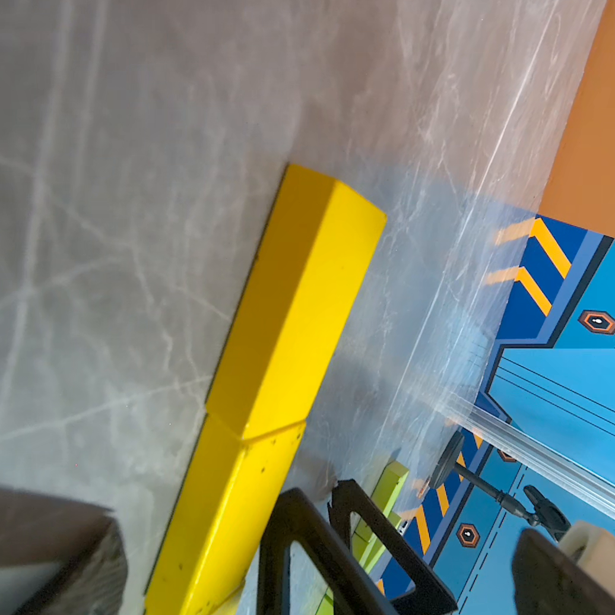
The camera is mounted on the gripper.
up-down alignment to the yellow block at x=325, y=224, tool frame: up 7 centimetres
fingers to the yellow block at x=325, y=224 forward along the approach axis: 2 centimetres
